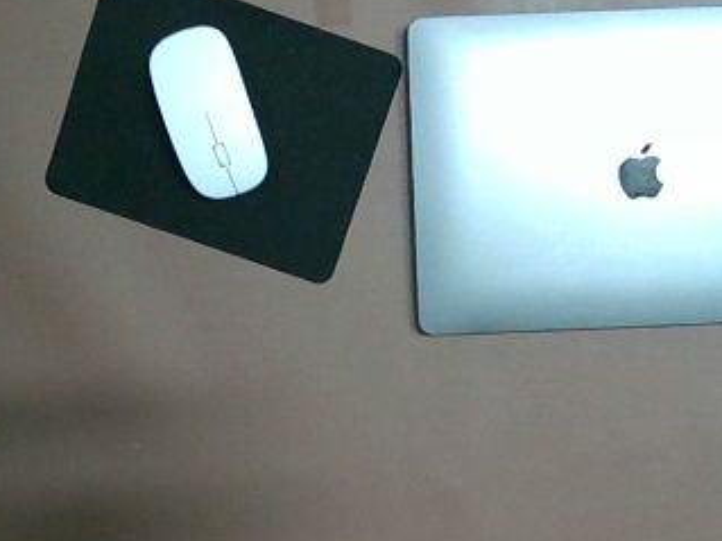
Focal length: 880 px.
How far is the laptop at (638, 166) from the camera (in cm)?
58.7
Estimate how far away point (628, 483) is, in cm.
62.5
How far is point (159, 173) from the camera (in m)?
0.596
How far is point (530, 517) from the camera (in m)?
0.628
